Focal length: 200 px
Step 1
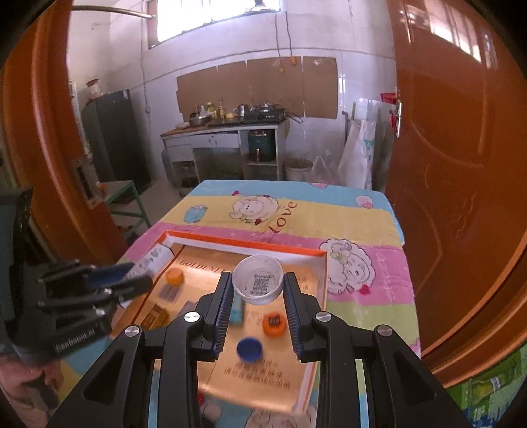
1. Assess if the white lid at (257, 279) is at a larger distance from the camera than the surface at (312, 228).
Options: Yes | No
No
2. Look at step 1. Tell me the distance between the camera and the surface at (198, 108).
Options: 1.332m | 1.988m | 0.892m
1.988m
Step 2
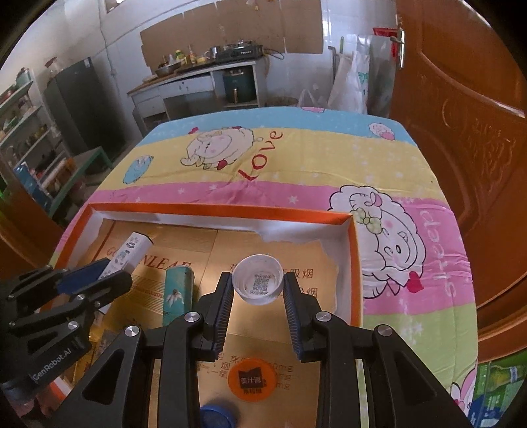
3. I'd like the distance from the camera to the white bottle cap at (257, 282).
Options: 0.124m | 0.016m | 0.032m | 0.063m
0.124m
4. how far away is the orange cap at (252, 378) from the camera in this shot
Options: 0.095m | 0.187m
0.095m
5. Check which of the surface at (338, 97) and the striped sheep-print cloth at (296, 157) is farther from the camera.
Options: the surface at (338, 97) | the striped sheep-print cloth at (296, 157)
the surface at (338, 97)
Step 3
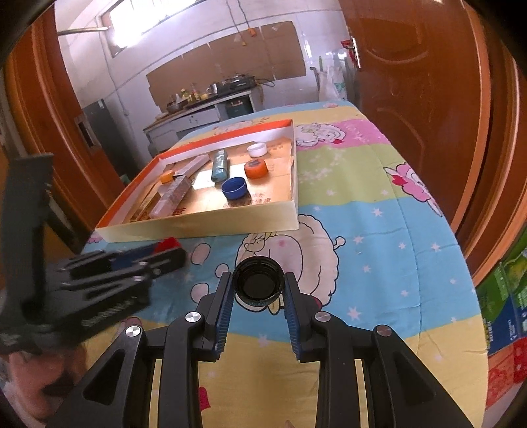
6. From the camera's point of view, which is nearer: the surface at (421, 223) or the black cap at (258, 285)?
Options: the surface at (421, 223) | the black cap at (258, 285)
the black cap at (258, 285)
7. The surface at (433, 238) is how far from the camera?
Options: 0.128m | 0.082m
0.128m
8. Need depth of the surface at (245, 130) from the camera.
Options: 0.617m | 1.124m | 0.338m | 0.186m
0.338m
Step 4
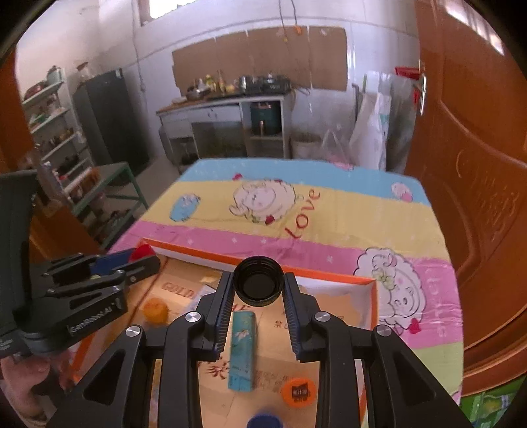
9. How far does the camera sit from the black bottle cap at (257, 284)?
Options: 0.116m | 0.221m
0.116m
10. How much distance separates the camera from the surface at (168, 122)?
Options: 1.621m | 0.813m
1.621m
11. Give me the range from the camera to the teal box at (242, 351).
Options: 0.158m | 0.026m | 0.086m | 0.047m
0.158m
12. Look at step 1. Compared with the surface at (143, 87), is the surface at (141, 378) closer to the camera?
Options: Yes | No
Yes
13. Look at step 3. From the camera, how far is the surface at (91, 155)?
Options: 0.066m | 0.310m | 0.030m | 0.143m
0.310m
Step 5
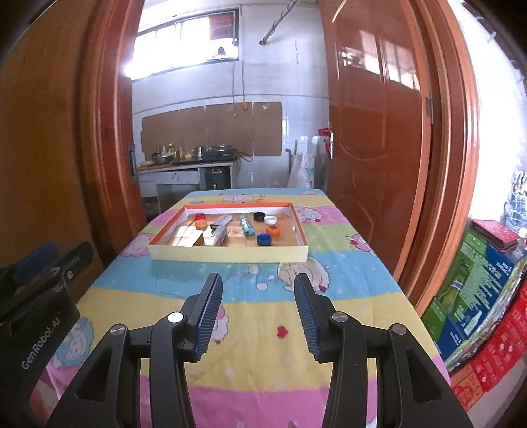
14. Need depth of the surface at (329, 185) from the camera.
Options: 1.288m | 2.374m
1.288m
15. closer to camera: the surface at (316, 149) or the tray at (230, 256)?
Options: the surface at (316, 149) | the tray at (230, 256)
the tray at (230, 256)
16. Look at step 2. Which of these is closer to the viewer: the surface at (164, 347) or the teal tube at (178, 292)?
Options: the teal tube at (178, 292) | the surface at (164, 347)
the surface at (164, 347)
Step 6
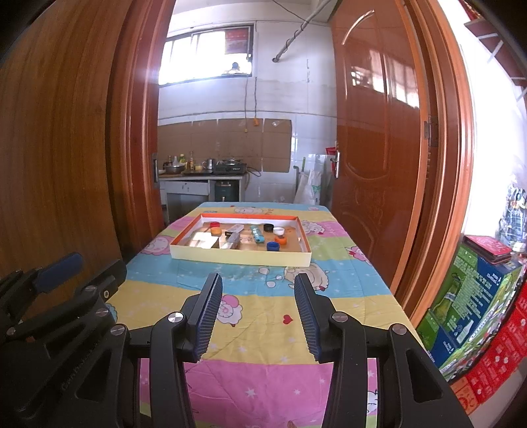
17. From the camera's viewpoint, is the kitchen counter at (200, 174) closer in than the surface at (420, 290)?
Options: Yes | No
No
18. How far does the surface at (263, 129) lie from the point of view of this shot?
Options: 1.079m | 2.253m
2.253m
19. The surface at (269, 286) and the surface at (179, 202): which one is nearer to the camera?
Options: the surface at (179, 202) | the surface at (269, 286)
the surface at (269, 286)
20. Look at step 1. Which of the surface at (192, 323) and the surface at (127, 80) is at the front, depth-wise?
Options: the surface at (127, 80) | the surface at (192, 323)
the surface at (192, 323)
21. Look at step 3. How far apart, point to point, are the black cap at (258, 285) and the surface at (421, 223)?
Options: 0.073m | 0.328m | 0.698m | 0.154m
0.154m
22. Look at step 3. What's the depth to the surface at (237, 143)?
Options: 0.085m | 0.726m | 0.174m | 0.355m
0.355m
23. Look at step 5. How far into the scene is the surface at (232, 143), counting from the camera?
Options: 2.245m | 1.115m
2.245m
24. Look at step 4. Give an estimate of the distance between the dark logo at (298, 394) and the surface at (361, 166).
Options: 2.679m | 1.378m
1.378m
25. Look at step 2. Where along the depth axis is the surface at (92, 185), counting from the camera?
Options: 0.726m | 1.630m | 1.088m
1.630m
